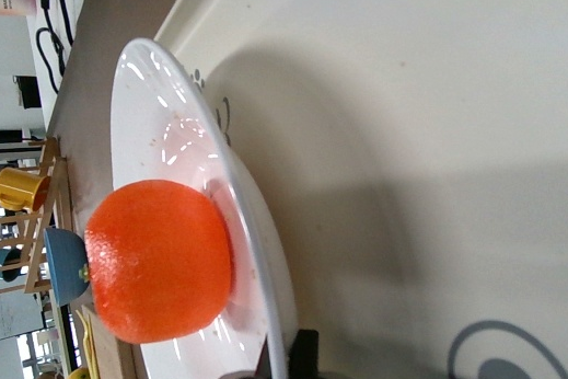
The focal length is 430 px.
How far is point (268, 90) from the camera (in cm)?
17.5
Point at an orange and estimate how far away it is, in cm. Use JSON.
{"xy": [155, 236], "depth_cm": 17.7}
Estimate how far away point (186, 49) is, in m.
0.238
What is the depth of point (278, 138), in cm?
17.4
